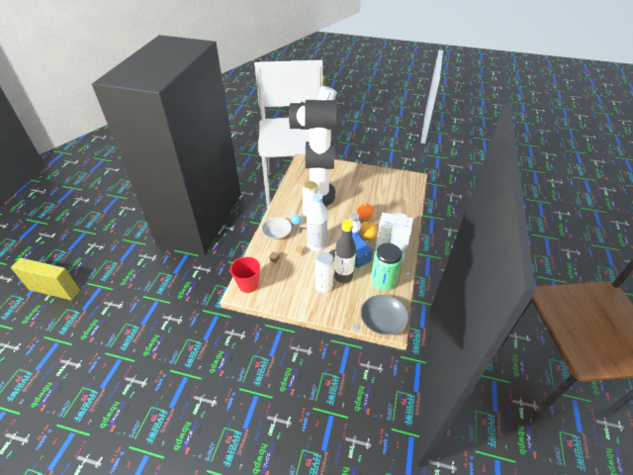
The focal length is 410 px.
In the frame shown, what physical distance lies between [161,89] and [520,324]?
216.3 cm

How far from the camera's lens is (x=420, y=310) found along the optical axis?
91.06 inches

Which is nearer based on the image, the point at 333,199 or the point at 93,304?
the point at 333,199

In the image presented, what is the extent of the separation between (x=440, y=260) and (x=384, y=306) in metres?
1.460

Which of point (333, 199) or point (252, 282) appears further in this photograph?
point (333, 199)

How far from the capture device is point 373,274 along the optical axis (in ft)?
4.113

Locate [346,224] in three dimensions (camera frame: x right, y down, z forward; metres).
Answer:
(0.083, -0.037, 1.142)

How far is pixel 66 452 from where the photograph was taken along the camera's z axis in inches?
70.55

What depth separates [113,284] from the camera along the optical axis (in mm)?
2423

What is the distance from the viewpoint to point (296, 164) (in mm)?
1716

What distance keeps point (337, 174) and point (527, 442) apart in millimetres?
1449

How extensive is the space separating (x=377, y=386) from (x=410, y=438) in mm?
271

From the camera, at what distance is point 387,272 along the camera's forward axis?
3.951 ft

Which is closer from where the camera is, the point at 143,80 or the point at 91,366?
the point at 143,80

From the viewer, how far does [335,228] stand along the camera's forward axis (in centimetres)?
145.9

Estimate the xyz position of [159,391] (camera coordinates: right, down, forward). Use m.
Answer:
(-0.751, 0.737, 1.982)

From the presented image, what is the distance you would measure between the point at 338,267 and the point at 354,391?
99.4 cm

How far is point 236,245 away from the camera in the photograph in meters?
2.643

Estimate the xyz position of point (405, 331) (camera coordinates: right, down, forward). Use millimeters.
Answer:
(251, 265, 1173)

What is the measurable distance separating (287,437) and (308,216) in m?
1.108

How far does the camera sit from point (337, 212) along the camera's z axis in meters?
1.516

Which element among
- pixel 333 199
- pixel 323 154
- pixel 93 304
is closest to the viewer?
pixel 323 154

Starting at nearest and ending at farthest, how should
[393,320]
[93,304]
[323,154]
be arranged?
[393,320]
[323,154]
[93,304]
